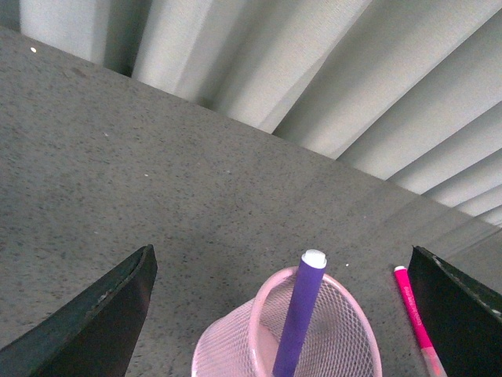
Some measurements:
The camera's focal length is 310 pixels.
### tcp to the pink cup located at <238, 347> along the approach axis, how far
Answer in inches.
1.0 in

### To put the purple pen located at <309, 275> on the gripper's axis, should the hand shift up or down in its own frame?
Down

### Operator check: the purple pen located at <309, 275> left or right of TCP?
Right

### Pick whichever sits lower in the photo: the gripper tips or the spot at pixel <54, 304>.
The spot at pixel <54, 304>

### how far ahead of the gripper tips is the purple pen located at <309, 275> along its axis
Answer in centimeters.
4.8 cm

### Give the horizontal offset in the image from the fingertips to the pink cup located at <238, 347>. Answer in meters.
Left: 0.016 m

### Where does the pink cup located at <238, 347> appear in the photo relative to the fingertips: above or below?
Below

